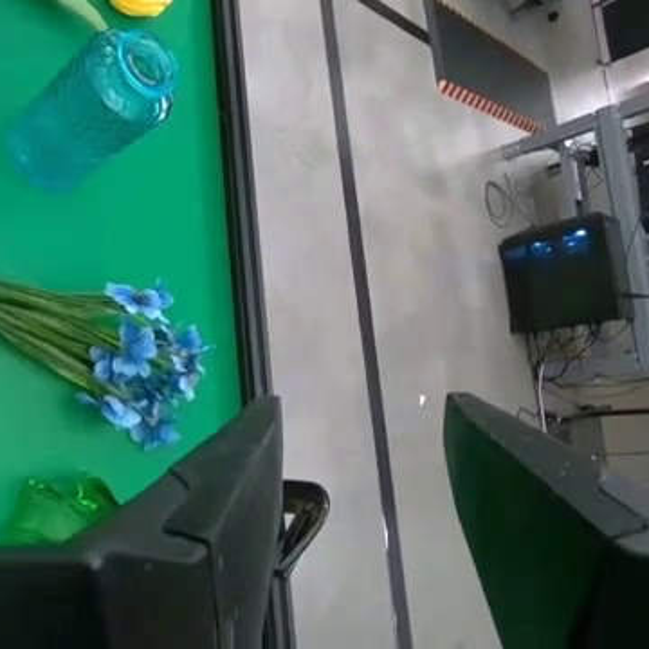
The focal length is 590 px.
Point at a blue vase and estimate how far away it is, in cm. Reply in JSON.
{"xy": [105, 101], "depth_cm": 30.3}
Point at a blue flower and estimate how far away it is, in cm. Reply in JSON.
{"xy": [136, 300], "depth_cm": 36.5}
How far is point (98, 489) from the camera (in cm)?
36.3
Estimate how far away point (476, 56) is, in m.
2.91
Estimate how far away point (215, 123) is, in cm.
50.9
